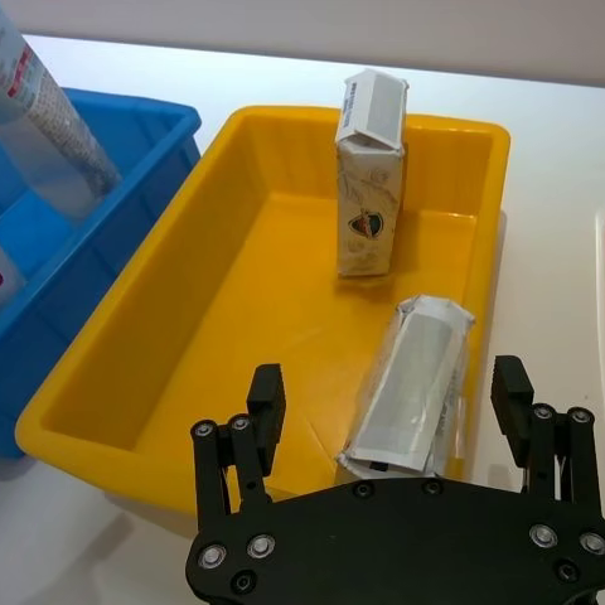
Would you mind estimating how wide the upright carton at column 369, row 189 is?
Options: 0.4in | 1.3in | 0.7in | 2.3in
1.3in
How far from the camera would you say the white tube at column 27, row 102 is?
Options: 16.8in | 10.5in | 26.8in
10.5in
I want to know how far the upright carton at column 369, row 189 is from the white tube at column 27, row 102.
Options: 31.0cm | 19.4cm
19.4cm
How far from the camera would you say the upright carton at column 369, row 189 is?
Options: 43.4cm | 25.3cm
25.3cm
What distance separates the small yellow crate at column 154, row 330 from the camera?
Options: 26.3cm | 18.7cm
26.3cm
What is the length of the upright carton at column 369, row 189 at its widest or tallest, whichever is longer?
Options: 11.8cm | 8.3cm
11.8cm
